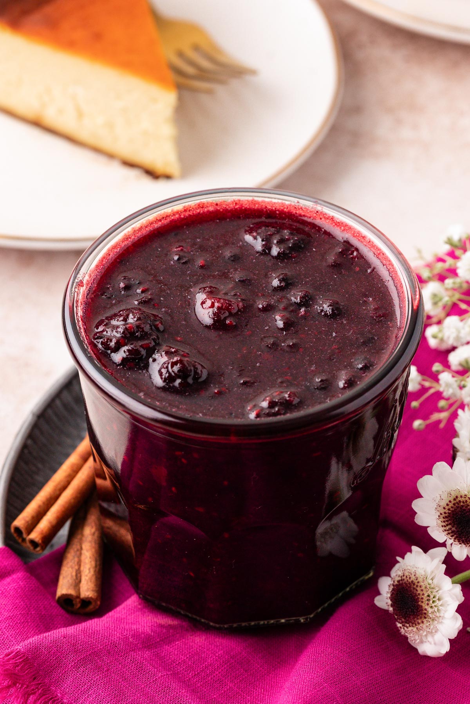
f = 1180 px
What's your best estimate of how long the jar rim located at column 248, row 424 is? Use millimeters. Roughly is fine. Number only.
84
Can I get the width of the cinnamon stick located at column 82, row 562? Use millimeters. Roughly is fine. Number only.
11
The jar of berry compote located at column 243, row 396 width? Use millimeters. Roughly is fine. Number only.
78
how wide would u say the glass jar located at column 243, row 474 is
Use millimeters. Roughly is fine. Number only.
71
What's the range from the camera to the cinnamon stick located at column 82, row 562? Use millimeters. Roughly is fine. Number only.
329
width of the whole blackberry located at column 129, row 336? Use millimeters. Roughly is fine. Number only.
17
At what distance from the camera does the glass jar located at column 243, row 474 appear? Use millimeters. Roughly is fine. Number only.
270
